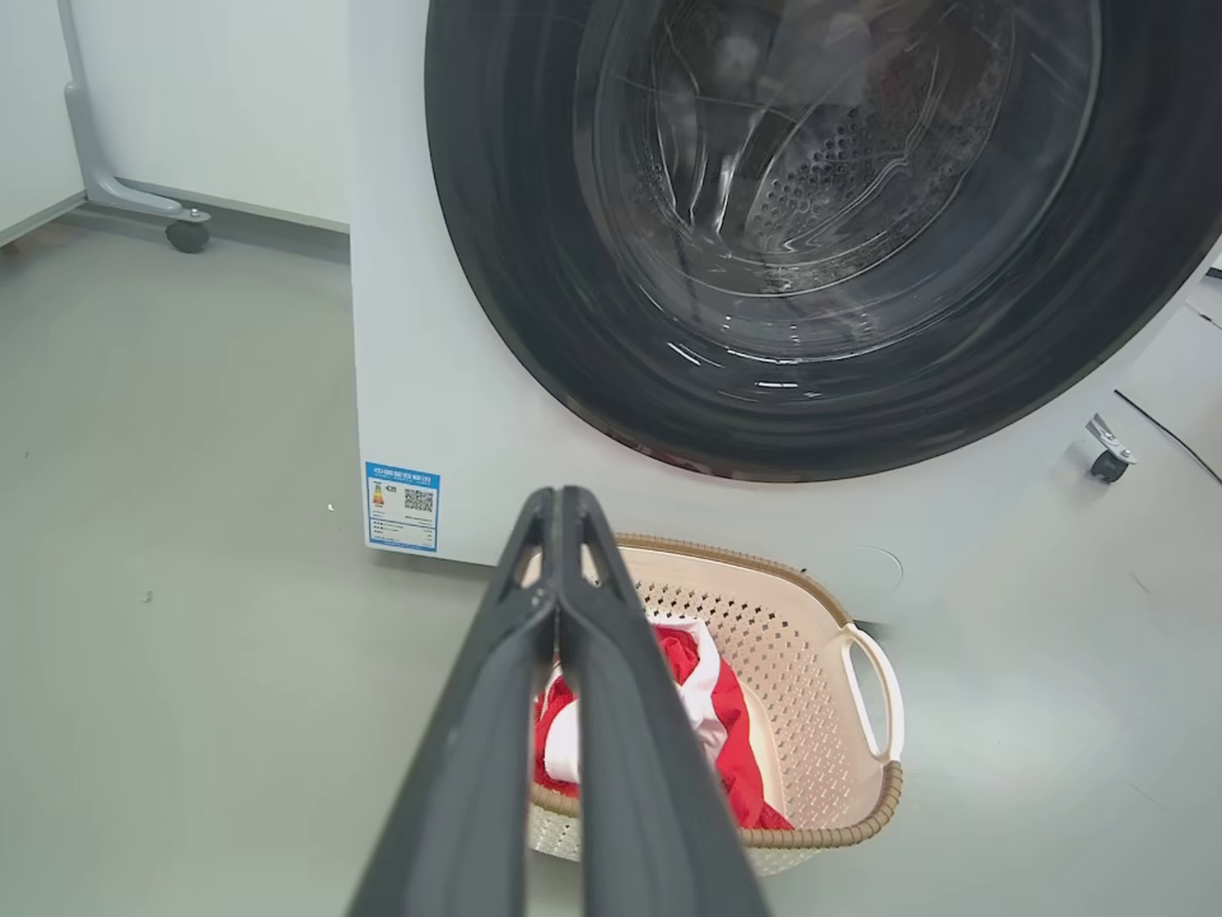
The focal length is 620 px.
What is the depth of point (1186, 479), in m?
1.232
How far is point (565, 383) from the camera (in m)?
0.461
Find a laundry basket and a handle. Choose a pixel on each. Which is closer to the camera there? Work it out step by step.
Laundry basket: at (783, 628), depth ~ 55.3 cm
Handle: at (856, 634), depth ~ 49.9 cm
Comparison: 49.9 < 55.3
Closer to the camera: handle
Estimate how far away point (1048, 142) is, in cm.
37.3
